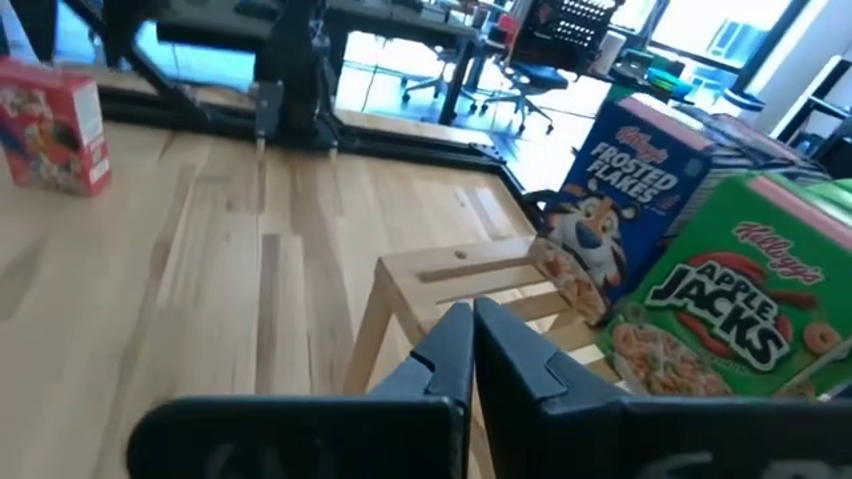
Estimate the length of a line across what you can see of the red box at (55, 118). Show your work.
Physical size ≈ 12.4 cm
Endpoints: (55, 69), (55, 189)
Apparent size = 189 - 69 = 120 px
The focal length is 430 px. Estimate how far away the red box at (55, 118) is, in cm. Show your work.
Depth = focal length · physical size / apparent size = 430 · 12.4 / 120 = 44.4 cm
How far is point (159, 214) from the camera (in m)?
0.474
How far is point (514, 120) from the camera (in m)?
3.779
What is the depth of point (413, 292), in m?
0.250
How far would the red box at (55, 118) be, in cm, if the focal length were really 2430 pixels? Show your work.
Depth = focal length · physical size / apparent size = 2430 · 12.4 / 120 = 251.1 cm
